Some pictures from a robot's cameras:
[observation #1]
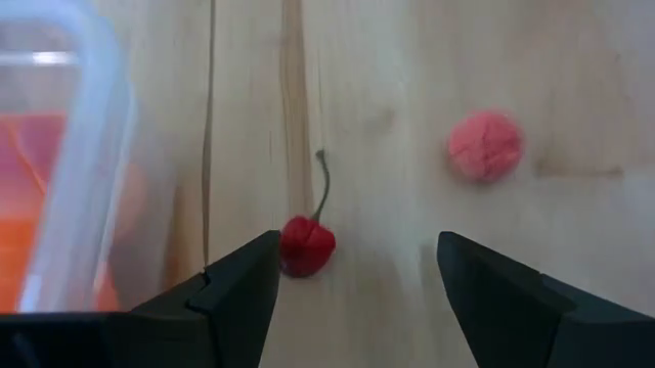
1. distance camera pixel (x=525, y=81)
About 15.1 cm
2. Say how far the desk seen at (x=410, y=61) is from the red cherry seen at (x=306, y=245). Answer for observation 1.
About 10.1 cm
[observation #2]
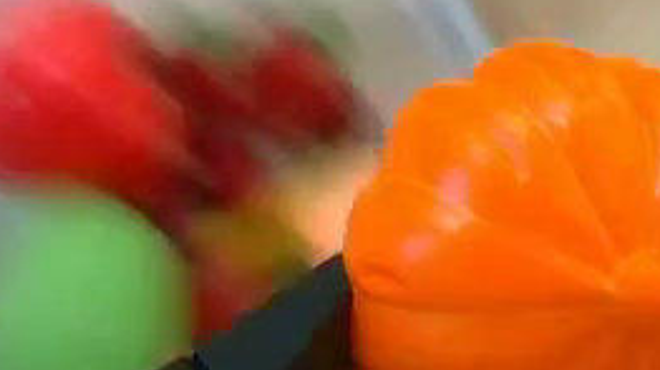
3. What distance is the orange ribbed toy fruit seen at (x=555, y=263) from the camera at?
About 8.0 cm
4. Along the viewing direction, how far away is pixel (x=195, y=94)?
About 25.9 cm
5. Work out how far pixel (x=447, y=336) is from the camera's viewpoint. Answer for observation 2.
About 8.3 cm
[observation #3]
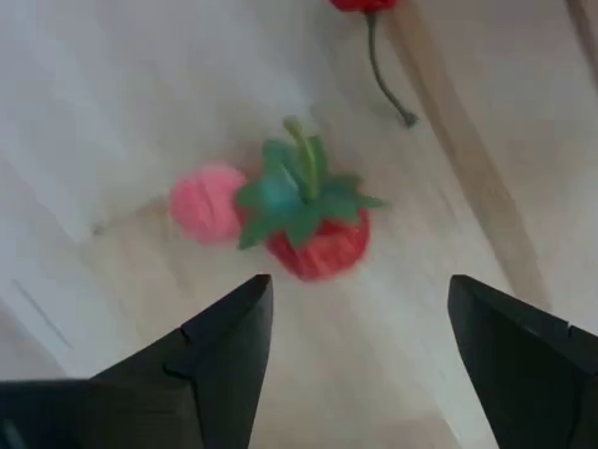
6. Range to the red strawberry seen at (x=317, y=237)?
About 11.0 cm
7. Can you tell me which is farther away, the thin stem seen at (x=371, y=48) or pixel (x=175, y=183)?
Pixel (x=175, y=183)
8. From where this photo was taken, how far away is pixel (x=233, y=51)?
About 12.6 cm
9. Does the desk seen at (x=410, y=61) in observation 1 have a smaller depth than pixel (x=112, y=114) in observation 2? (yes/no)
Yes
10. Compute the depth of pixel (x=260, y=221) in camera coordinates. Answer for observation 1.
About 14.0 cm
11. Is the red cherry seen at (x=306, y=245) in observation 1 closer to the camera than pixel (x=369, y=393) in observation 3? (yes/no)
Yes
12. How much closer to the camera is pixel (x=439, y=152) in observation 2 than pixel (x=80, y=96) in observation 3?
5.1 cm
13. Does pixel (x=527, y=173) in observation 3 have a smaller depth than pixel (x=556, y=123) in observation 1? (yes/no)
Yes
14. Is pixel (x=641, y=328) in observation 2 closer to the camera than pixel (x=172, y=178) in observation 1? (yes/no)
Yes
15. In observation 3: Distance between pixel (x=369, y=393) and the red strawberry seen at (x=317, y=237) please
About 8.5 cm
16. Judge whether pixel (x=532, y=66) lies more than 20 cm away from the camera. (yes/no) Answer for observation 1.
No
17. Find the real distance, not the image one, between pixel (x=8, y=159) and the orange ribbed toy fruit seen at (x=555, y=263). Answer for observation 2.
About 18.2 cm
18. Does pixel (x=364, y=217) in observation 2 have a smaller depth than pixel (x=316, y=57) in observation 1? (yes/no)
Yes
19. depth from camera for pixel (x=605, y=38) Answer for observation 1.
About 15.4 cm
